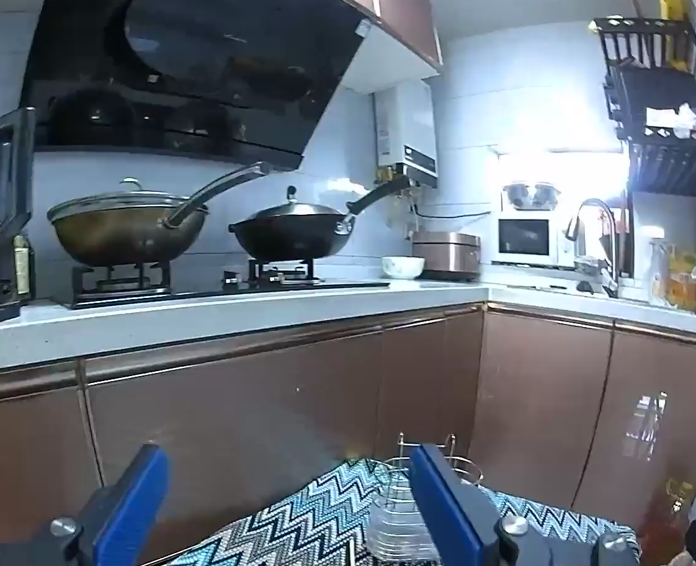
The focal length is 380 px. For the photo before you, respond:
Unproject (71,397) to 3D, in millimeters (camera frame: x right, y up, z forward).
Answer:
(-307, -119, 328)

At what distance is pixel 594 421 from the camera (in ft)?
3.126

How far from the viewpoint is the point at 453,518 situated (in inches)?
3.23

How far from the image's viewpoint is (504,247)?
1692mm

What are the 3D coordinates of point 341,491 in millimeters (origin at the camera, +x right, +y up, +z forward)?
(-3, -362, 596)

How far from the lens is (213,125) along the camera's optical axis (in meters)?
0.967

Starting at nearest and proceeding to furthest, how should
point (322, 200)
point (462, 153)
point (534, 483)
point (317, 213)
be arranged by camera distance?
point (317, 213)
point (534, 483)
point (322, 200)
point (462, 153)

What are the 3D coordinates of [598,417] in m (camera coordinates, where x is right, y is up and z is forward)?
(0.801, -0.368, 0.946)

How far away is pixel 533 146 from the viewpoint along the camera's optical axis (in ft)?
5.214

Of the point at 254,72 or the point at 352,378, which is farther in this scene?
the point at 254,72

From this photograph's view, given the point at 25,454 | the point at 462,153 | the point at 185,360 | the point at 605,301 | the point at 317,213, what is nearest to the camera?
the point at 25,454

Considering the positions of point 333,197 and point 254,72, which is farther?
point 333,197

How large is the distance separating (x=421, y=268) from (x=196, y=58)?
1154mm

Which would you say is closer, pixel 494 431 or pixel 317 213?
pixel 317 213

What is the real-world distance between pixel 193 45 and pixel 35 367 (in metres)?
0.731

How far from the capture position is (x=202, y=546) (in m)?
0.405

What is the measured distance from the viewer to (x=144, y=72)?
0.726 m

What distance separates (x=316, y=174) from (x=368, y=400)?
941 mm

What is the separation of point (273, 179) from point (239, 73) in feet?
1.505

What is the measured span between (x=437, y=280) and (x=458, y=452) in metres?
0.750

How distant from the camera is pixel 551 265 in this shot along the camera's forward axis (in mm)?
1521

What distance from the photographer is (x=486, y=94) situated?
170.8cm

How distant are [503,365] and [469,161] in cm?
107.8
